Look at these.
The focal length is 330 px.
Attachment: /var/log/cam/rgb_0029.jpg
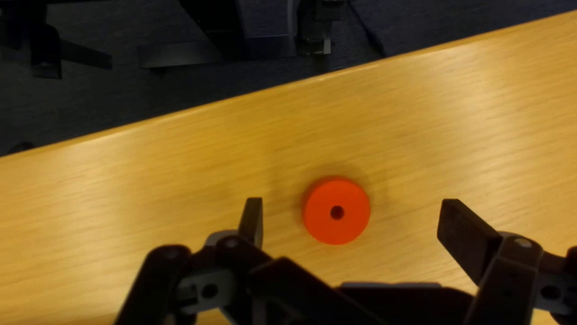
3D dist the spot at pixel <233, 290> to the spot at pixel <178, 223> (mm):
76
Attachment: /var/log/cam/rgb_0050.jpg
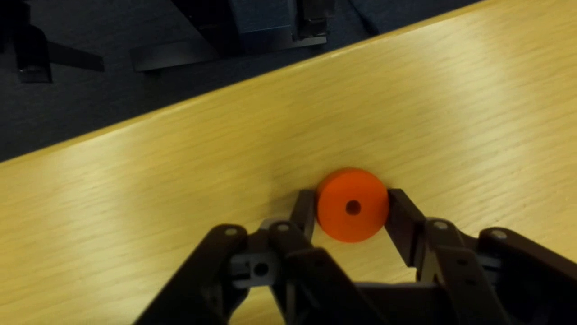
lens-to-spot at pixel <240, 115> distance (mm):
155
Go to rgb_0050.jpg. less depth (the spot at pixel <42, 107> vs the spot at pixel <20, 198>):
spot at pixel <20, 198>
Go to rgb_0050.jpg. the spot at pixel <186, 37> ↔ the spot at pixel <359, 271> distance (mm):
1065
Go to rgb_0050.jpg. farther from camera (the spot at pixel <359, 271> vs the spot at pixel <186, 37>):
spot at pixel <186, 37>
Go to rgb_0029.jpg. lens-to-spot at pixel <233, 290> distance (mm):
116
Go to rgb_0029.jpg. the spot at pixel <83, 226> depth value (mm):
176
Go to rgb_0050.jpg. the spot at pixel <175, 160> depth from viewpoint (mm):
158
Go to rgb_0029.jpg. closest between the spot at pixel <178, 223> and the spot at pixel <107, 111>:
spot at pixel <178, 223>
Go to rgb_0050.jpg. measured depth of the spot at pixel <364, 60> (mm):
155
